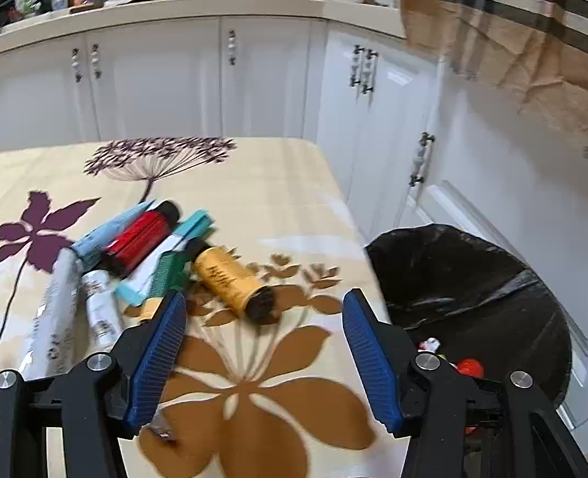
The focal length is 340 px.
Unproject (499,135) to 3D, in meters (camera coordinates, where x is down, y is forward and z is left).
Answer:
(-0.152, 0.434, -0.324)

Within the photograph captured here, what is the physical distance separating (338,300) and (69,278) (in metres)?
0.17

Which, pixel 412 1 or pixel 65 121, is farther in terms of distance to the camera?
pixel 65 121

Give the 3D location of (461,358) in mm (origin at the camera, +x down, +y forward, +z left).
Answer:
(152, 367, -212)

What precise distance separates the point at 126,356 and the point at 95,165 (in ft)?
1.03

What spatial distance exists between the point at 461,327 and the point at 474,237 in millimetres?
116

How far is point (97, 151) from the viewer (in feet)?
1.12

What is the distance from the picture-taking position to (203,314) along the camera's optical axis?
193 millimetres

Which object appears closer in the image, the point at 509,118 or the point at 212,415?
the point at 212,415

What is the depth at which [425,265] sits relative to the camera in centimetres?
41.1

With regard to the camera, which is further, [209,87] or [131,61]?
[209,87]

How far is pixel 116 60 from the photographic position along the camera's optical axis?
84.1 centimetres

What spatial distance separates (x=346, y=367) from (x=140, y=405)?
12.8 cm

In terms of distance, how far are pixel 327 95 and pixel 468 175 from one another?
0.67 metres

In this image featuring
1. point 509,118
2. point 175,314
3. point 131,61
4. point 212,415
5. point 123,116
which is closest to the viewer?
point 175,314

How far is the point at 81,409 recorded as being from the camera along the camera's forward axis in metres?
0.06

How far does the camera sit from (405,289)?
0.42 metres

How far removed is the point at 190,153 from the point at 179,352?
236mm

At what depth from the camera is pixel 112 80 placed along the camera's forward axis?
0.88 meters

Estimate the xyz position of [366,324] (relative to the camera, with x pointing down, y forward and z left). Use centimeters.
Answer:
(2.7, 10.0, -2.3)

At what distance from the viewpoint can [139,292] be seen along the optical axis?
0.637ft

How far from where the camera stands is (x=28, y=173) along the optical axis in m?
0.30

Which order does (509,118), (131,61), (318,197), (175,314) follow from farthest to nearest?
(131,61) → (509,118) → (318,197) → (175,314)
